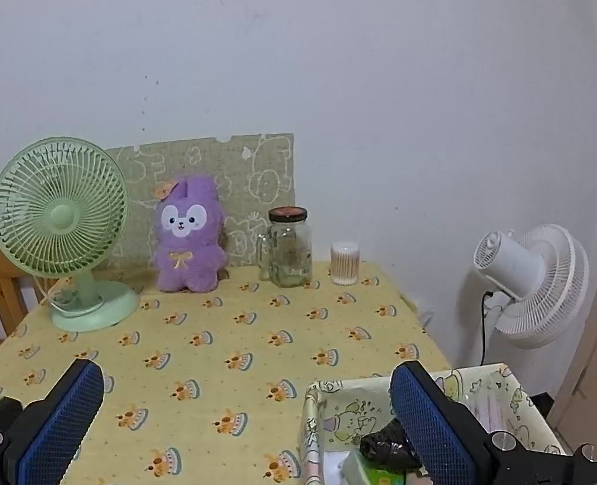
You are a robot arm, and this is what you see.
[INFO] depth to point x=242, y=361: 0.46 metres
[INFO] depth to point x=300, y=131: 0.70 metres
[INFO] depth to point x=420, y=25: 0.66 metres
